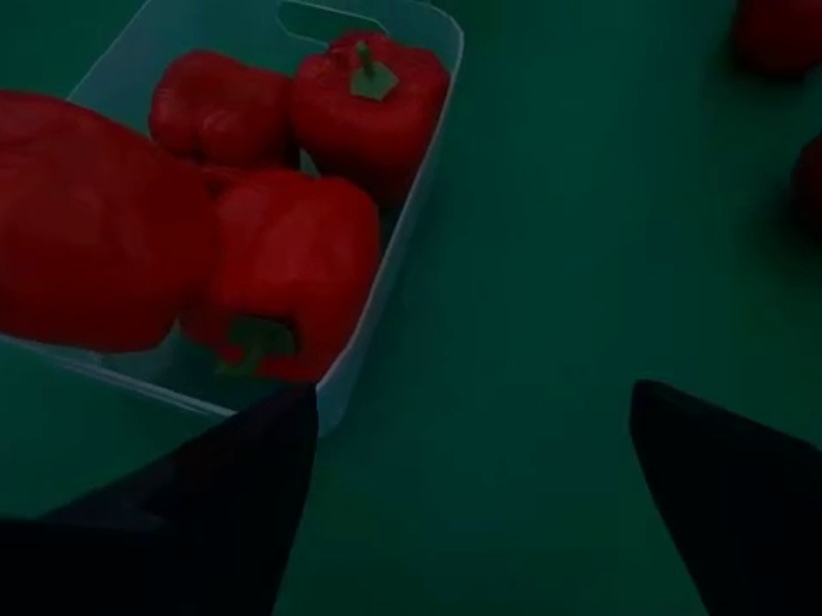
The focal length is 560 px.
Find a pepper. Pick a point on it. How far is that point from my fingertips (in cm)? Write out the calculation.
Where the fingertips would meet: pixel (482, 410), depth ~ 11.0 cm
Pepper: pixel (47, 231), depth ~ 15.3 cm
Ahead = object depth - fingertip depth = 15.3 - 11.0 = 4.3 cm
Right of the fingertips ~ -11.7 cm
Down from the fingertips ~ -4.2 cm
Straight-line distance = sqrt(ahead**2 + right**2 + down**2) = sqrt(4.3**2 + (-11.7)**2 + (-4.2)**2) = 13.2 cm
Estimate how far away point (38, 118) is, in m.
0.16
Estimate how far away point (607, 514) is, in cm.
23.8
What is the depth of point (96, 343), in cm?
18.2
